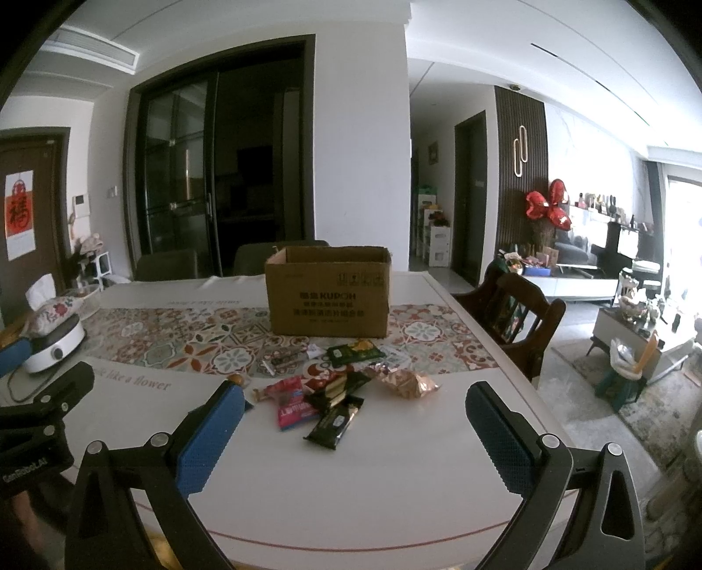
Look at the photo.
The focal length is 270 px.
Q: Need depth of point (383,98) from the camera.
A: Roughly 130.5 cm.
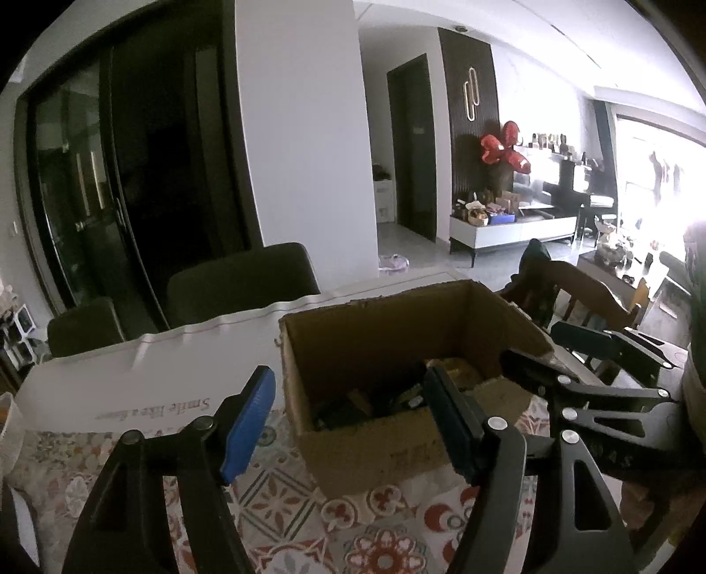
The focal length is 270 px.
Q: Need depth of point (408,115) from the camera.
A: Roughly 255.4 cm.
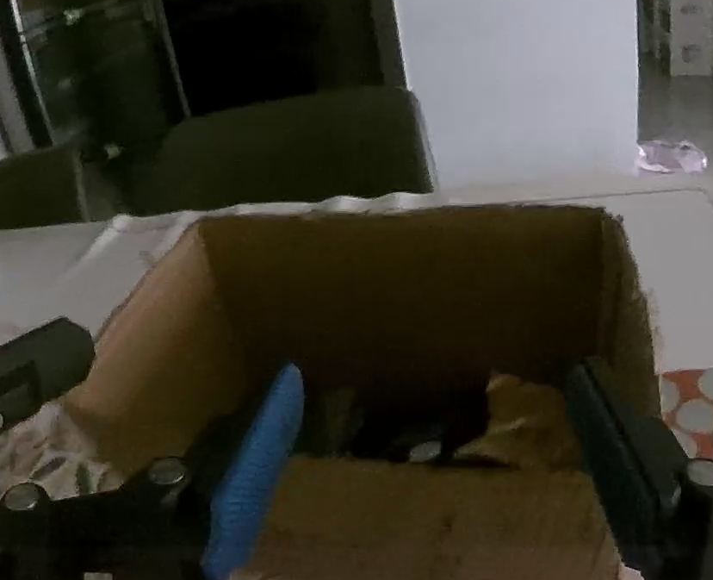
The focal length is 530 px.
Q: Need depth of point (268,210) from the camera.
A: Roughly 62.7 cm.
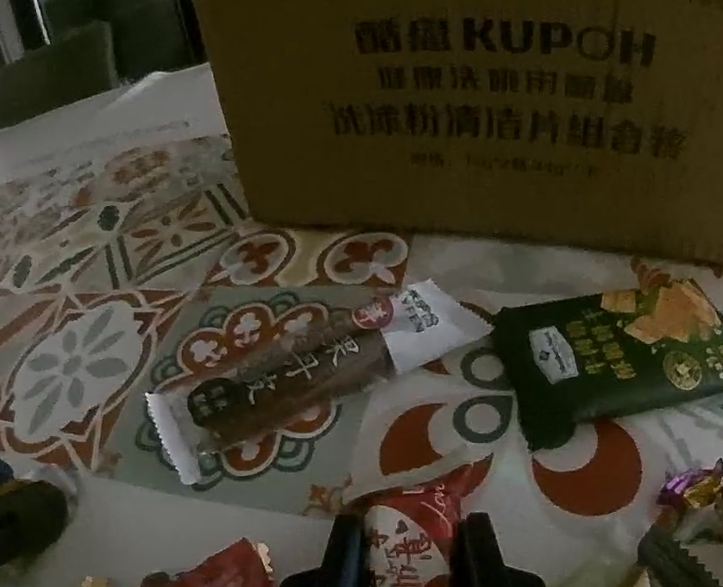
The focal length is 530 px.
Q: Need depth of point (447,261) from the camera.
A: Roughly 21.3 cm.
